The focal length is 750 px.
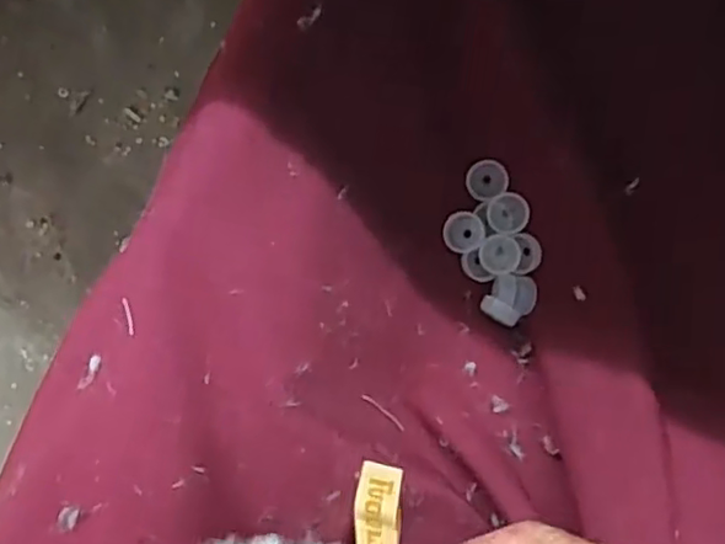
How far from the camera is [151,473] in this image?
0.244m

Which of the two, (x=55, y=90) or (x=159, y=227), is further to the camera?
(x=55, y=90)

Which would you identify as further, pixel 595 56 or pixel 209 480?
pixel 595 56

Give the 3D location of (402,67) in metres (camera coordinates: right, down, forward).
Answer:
(0.015, -0.079, 0.291)

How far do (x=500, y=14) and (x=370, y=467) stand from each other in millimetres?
191

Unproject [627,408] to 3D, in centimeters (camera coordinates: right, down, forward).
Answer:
(9.5, 4.8, 26.9)

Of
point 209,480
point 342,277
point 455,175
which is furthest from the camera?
point 455,175

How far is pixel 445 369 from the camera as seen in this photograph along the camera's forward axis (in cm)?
31.0

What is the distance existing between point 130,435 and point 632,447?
0.569 feet

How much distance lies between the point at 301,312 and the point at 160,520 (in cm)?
8.1

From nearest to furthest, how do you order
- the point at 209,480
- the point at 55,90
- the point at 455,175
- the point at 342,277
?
the point at 209,480 < the point at 342,277 < the point at 455,175 < the point at 55,90

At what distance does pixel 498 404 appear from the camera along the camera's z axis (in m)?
0.306

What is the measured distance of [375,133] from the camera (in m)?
0.293

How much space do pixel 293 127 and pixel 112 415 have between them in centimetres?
12.0

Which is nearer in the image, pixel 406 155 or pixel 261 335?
pixel 261 335

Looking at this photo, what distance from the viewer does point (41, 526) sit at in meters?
0.255

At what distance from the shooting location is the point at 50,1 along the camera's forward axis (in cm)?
89.5

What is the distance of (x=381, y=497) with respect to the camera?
0.179 m

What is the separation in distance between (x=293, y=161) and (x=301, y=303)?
0.051m

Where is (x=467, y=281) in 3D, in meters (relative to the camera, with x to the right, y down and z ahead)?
(0.044, 0.004, 0.313)

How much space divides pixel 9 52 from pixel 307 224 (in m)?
0.797

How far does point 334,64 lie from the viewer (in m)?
0.281

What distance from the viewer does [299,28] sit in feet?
0.896
